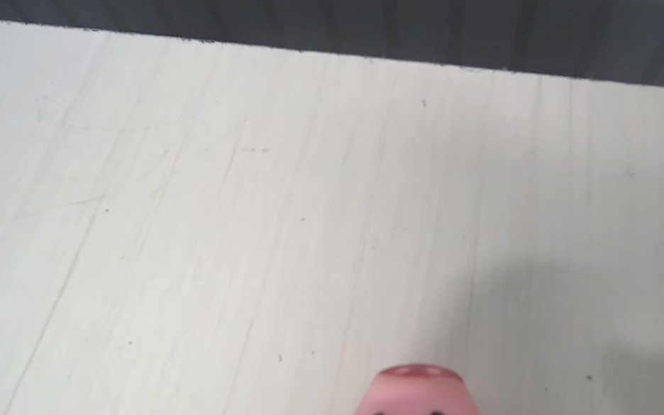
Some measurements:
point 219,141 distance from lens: 16.0cm.
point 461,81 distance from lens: 15.3cm.
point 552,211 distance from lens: 12.7cm.
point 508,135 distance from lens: 14.1cm.
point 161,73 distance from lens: 17.7cm.
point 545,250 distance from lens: 12.3cm.
